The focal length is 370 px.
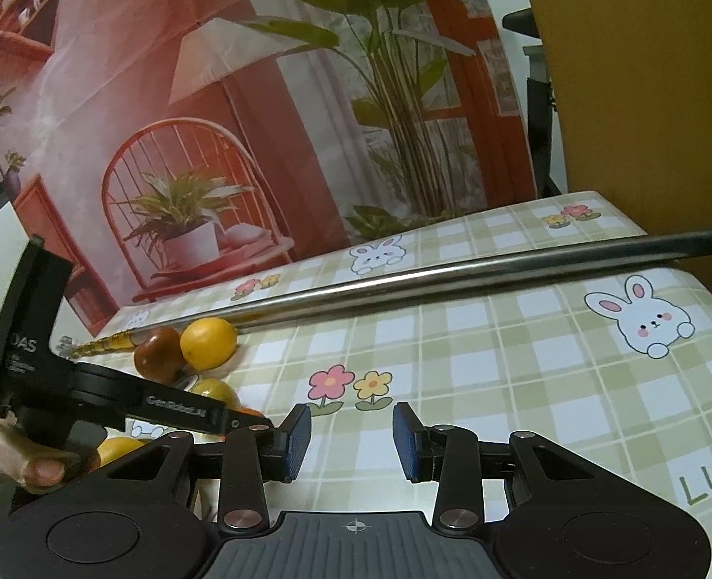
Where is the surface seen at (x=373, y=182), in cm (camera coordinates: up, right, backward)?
(20.8, 3.4, -69.6)

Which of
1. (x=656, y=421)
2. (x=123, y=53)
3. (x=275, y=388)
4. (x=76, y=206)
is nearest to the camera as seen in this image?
(x=656, y=421)

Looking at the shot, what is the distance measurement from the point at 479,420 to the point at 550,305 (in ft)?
0.433

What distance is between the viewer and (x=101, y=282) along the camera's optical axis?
2.738ft

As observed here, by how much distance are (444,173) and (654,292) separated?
48.3 cm

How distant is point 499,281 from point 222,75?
0.613 m

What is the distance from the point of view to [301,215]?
0.741 meters

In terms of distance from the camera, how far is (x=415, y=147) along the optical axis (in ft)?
2.127

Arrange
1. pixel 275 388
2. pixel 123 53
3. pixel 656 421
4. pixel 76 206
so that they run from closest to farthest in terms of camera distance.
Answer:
pixel 656 421, pixel 275 388, pixel 123 53, pixel 76 206

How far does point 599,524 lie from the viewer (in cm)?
4.4

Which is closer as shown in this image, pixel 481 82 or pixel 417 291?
pixel 417 291

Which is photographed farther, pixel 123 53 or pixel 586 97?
pixel 123 53

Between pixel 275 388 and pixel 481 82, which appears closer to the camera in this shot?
pixel 275 388

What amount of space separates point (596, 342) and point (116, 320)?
837 mm

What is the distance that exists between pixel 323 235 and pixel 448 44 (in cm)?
46.3

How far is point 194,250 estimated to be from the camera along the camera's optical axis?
2.585ft

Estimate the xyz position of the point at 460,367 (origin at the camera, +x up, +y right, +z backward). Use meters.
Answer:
(-0.059, 0.082, -0.273)

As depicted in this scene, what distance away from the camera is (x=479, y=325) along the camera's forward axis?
302 millimetres

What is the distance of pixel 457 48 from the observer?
1.768ft

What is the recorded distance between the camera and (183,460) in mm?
71

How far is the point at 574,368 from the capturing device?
0.748 ft

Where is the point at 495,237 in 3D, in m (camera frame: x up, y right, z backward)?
(0.066, 0.169, -0.422)

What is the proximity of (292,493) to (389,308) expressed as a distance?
20.4cm
